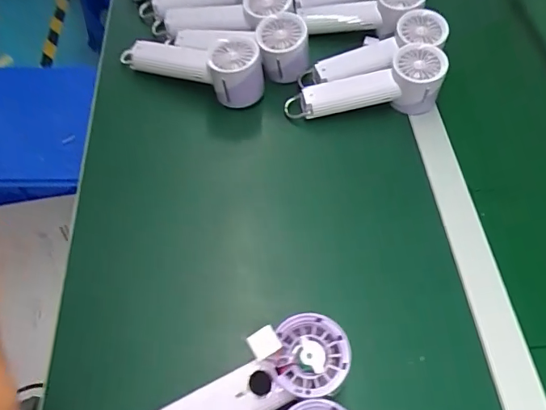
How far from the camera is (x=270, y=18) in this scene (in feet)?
1.863

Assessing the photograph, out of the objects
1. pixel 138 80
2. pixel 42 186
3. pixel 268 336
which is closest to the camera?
pixel 268 336

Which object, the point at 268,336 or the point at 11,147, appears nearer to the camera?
the point at 268,336

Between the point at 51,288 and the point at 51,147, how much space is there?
14.52 inches

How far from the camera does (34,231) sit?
1132 mm

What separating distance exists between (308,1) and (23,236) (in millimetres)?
905

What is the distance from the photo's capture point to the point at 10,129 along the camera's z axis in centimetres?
109.5

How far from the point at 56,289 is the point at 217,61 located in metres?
0.896

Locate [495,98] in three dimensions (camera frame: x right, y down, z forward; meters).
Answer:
(0.274, -0.132, 0.551)

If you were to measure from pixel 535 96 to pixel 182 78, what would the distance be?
43.6 cm

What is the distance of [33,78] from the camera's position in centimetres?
111.7

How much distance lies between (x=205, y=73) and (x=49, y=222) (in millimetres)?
791

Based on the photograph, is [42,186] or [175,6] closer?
[175,6]

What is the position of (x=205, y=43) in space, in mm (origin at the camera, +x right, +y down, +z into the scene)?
(-84, -201, 560)

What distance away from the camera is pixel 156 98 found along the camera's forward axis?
59.9 cm

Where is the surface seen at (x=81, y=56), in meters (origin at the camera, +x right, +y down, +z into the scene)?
(-0.716, -0.556, 1.678)

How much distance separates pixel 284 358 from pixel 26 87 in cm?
105.9

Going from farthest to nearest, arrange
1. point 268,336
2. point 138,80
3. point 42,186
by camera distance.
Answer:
point 42,186
point 138,80
point 268,336

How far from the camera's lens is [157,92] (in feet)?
1.956

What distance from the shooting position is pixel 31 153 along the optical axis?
1.066 m

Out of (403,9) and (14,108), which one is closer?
(403,9)

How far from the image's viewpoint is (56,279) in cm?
116.2

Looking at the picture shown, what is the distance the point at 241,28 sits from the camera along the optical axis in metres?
0.580
